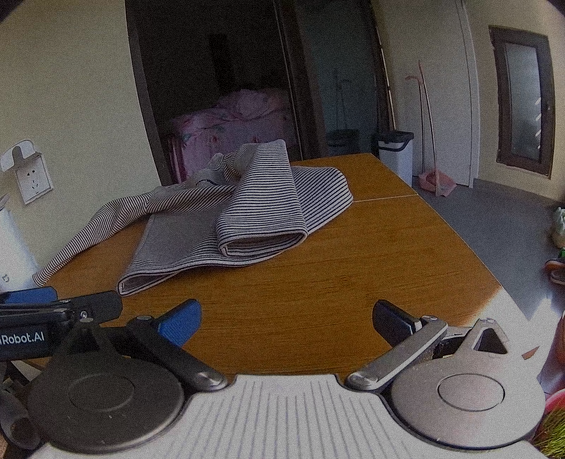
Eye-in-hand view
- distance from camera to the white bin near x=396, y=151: 1.38 meters.
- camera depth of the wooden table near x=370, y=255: 0.25 meters.
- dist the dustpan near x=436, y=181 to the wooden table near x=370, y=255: 1.57 meters.
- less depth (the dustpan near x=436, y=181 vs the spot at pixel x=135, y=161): The spot at pixel x=135, y=161.
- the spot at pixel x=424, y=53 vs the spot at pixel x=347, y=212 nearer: The spot at pixel x=347, y=212.
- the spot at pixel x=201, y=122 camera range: 1.37 meters.
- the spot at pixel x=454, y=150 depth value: 1.44 meters.
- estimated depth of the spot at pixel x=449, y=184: 1.52 meters.
